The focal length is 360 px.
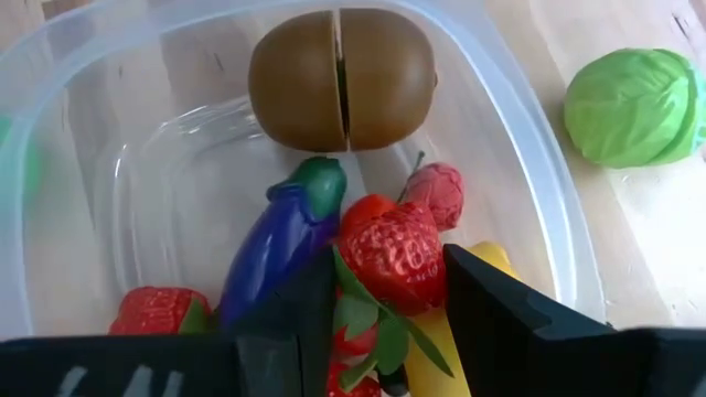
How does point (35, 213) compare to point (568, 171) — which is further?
point (568, 171)

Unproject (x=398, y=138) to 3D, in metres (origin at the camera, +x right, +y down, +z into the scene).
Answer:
(0.014, -0.022, 0.126)

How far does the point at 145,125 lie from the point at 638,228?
223mm

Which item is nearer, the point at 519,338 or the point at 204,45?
the point at 519,338

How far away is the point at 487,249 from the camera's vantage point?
0.387 feet

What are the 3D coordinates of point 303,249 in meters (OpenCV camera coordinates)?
(-0.016, 0.014, 0.105)

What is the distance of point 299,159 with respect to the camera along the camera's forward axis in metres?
0.154

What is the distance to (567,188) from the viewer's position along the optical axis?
0.164 m

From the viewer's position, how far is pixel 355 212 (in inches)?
4.42

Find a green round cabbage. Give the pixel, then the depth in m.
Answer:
(633, 107), 0.134 m

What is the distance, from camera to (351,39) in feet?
0.363

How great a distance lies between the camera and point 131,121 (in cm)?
15.0

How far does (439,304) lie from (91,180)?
14.4 centimetres

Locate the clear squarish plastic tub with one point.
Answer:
(530,210)

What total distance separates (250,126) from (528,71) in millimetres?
134

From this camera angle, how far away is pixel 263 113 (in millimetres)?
119

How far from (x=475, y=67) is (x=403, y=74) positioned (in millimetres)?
74

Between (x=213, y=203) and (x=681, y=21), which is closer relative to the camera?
(x=213, y=203)

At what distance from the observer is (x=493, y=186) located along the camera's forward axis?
0.526 ft
